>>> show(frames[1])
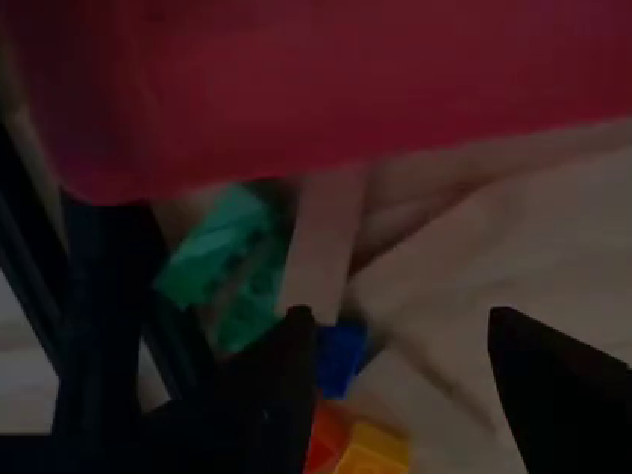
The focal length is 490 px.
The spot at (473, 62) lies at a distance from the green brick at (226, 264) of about one hundred thirty-seven millimetres.
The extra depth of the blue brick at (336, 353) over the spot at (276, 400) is one hundred sixty-six millimetres.
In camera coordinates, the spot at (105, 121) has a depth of two hundred fourteen millimetres.
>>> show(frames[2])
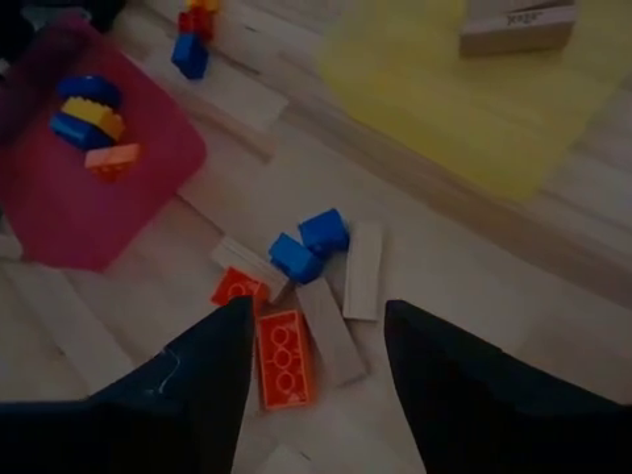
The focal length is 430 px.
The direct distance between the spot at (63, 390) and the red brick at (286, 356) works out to two hundred twenty-six millimetres.
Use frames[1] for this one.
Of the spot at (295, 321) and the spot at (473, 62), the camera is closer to the spot at (295, 321).
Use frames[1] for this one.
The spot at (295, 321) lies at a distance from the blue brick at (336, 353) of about one hundred forty-eight millimetres.
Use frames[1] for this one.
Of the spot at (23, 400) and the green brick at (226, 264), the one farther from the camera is the spot at (23, 400).
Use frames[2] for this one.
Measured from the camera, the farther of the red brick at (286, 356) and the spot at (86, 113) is the spot at (86, 113).
